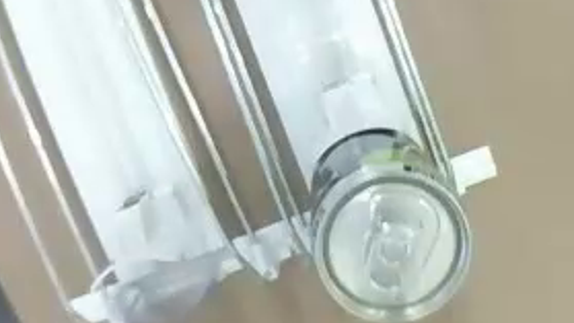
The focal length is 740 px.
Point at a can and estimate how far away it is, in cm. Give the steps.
Position in the image: (391, 237)
Edge pixels: (311, 225), (468, 225)
Apparent size = 468 − 311 = 157 px
Actual size ≈ 5.4 cm
Depth = focal length × actual size / apparent size = 740 × 5.4 / 157 = 25.5 cm
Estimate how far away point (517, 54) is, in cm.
38.5
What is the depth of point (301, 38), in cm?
36.8
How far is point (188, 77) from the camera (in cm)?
37.2
